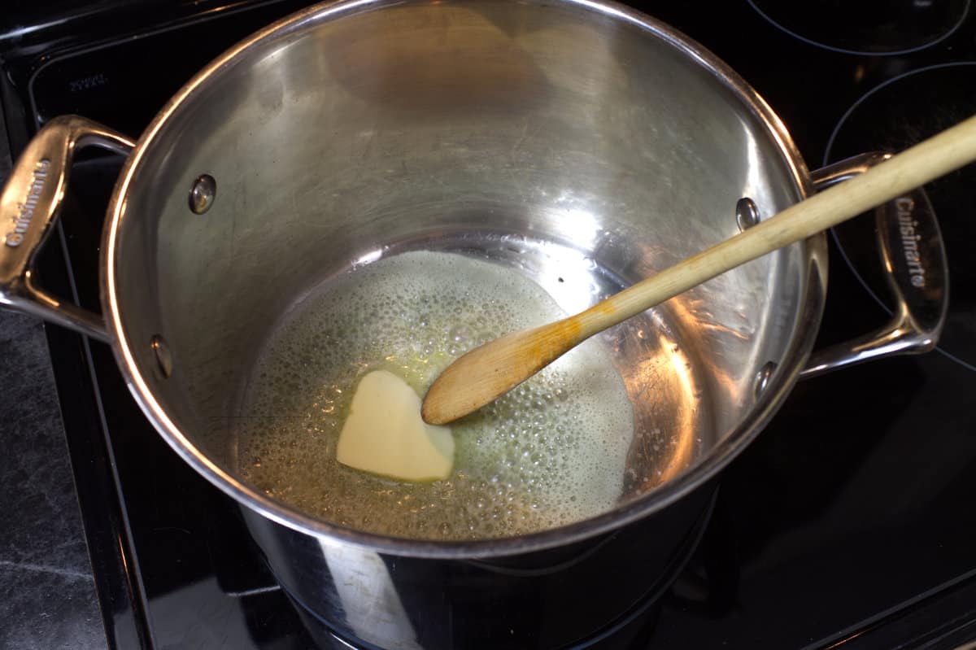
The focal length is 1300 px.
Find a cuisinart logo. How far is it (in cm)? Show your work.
Pixel: (909, 241)
Opposite edges: (902, 197), (918, 287)
Size in the image = sqrt((918 - 902)**2 + (287 - 197)**2) = 91 px
Physical size ~ 3.2 cm
Depth = focal length * physical size / size in the image = 1300 * 3.2 / 91 = 45.7 cm
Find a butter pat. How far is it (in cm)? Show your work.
Pixel: (394, 434)
Opposite edges: (352, 397), (446, 477)
Size in the image = sqrt((446 - 352)**2 + (477 - 397)**2) = 123 px
Physical size ~ 5.2 cm
Depth = focal length * physical size / size in the image = 1300 * 5.2 / 123 = 55.0 cm
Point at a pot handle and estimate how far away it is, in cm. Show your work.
Pixel: (901, 269)
Opposite edges: (889, 154), (893, 353)
Size in the image = sqrt((893 - 889)**2 + (353 - 154)**2) = 199 px
Physical size ~ 6.9 cm
Depth = focal length * physical size / size in the image = 1300 * 6.9 / 199 = 45.1 cm
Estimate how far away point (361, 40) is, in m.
0.537
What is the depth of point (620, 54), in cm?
53.8
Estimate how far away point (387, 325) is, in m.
0.605
